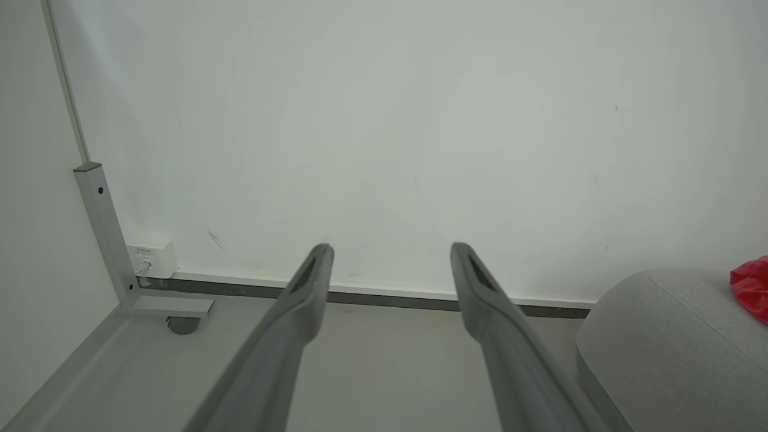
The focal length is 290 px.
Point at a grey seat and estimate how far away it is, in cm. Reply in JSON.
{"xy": [673, 344], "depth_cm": 44.7}
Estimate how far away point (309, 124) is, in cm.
59.8
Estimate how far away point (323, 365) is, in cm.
65.1
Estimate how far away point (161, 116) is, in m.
0.575
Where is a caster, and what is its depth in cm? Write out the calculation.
Pixel: (182, 326)
Edges: (167, 325), (197, 326)
Apparent span = √((197 - 167)² + (326 - 325)²) = 30 px
Physical span ≈ 6.2 cm
Depth = focal length × physical span / apparent span = 290 × 6.2 / 30 = 59.9 cm
